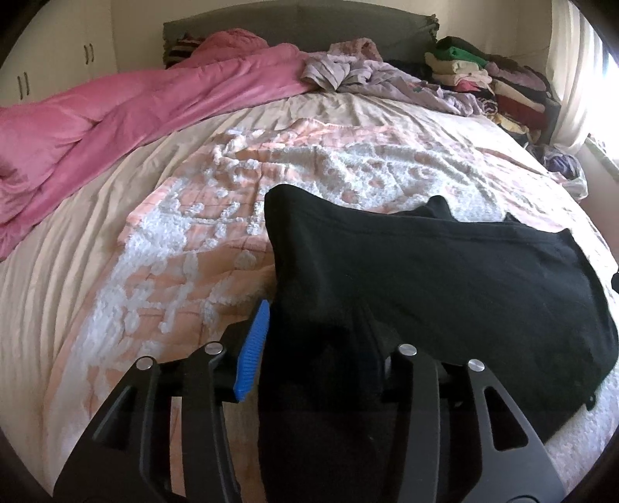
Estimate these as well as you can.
1. The small black garment near (445, 279) closer than the pink duvet near (128, 101)? Reply YES or NO.
YES.
2. Pixel (229, 123) closer than pixel (199, 365)? Reply YES or NO.
NO.
3. Pixel (433, 404) closer than pixel (115, 329)? Reply YES or NO.
YES.
4. Pixel (472, 254) closer than pixel (361, 62)? Reply YES or NO.
YES.
5. How much distance separates the camera from pixel (226, 324) (mm)?
151
6. What's the as-the-crow-flies distance from pixel (361, 62) to the small black garment near (445, 279) (mm)?
888
7. What's the length of the vector from the pink duvet near (128, 101) to pixel (472, 254) (mm)?
809
